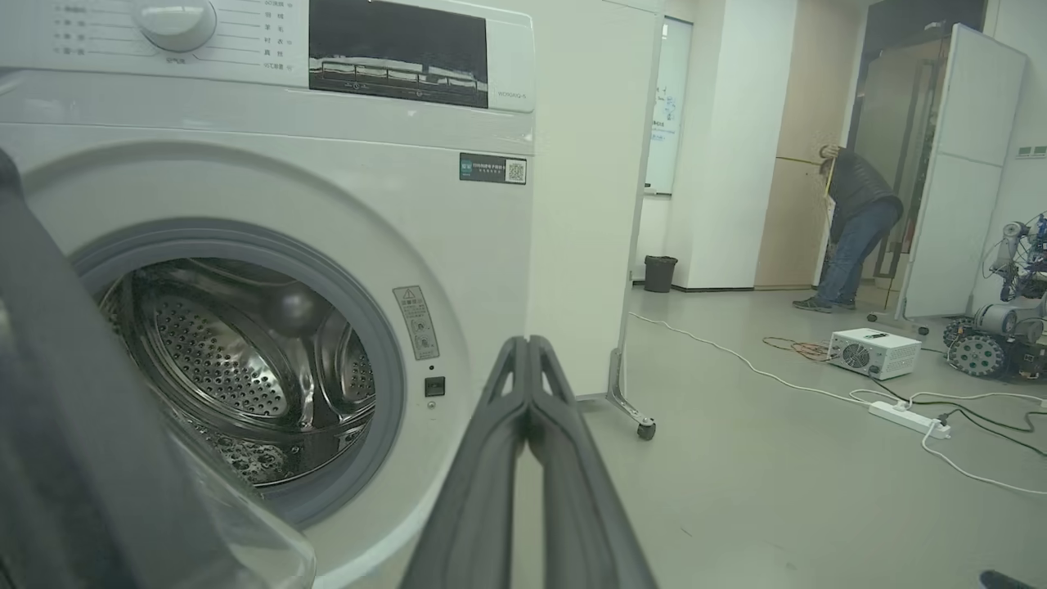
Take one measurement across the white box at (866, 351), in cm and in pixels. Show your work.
Real size ≈ 38.0 cm
Endpoints: (829, 342), (914, 364)
Size in pixels = √((914 − 829)² + (364 − 342)²) = 88 px
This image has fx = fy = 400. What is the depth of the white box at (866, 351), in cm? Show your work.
Depth = focal length × real size ÷ size in pixels = 400 × 38.0 ÷ 88 = 172.7 cm
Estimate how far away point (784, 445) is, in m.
1.207
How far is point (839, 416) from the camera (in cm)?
139.2
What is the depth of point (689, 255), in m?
3.227
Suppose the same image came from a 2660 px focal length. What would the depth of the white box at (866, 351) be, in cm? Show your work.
Depth = focal length × real size ÷ size in pixels = 2660 × 38.0 ÷ 88 = 1148.6 cm
